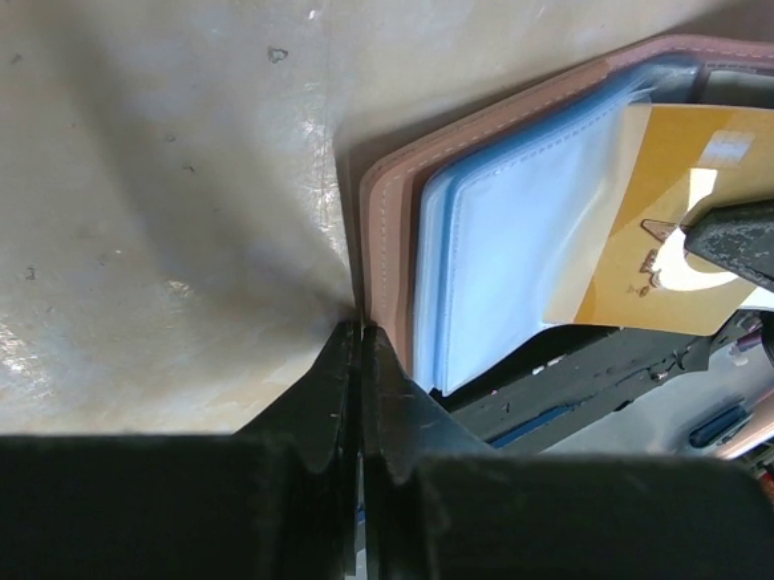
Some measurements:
lateral correction for the leather at <392, 182> (cm): right 0.7
gripper advance to level with the yellow card at <725, 155> (cm): 2.1
left/right shift for the yellow card at <725, 155> (cm): right 8.4
